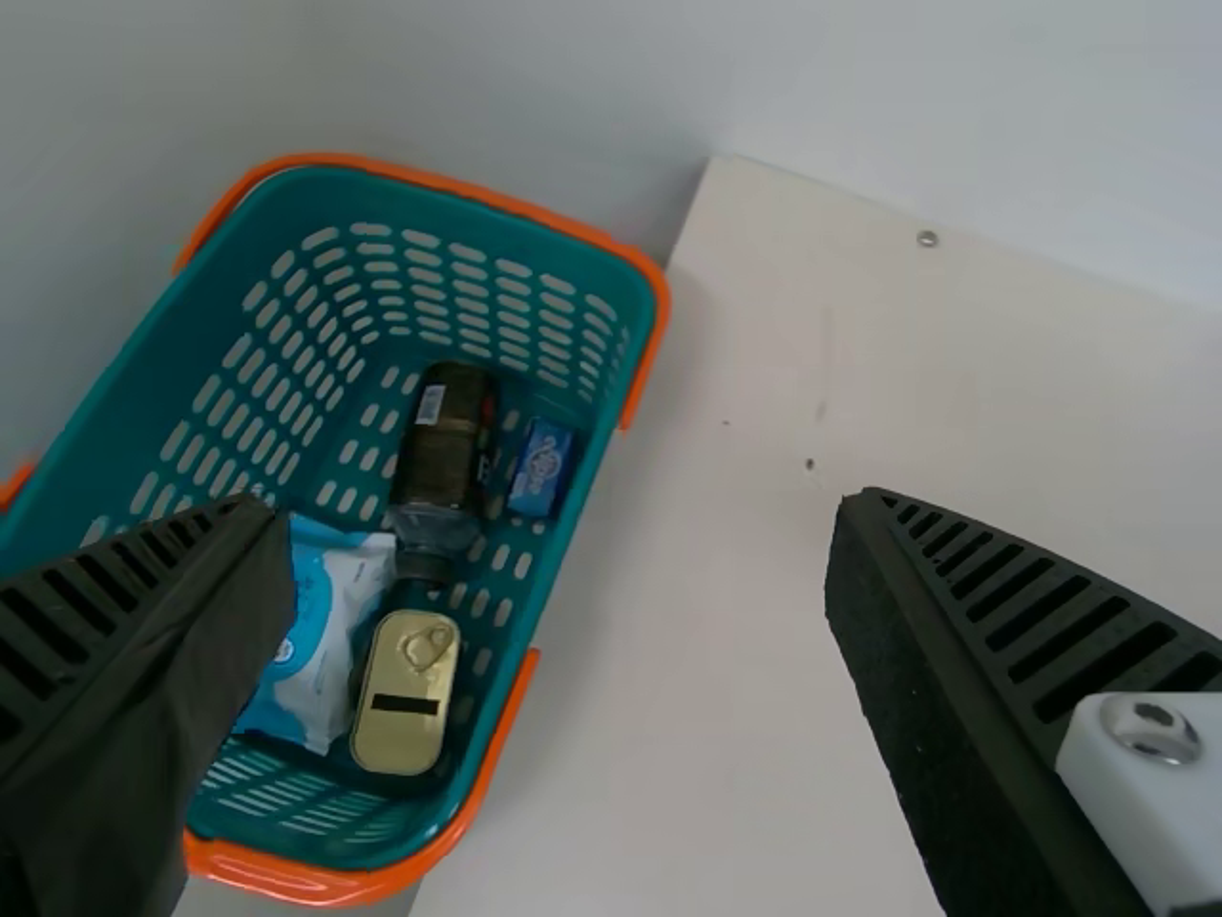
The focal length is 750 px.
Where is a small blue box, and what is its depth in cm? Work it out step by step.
Location: (543, 470)
Opposite edges: (527, 517), (554, 425)
Size in the image = √((554 − 527)² + (517 − 425)²) = 96 px
Actual size ≈ 7.7 cm
Distance from the camera = focal length × actual size ÷ size in the image = 750 × 7.7 ÷ 96 = 60.2 cm
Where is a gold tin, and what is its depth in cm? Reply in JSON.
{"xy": [405, 692], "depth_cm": 47.5}
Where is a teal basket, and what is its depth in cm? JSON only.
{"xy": [182, 337], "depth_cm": 41.3}
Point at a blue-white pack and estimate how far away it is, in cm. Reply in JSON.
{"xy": [316, 640], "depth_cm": 47.5}
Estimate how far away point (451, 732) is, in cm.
48.9
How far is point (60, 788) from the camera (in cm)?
6.3
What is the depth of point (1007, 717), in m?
0.072
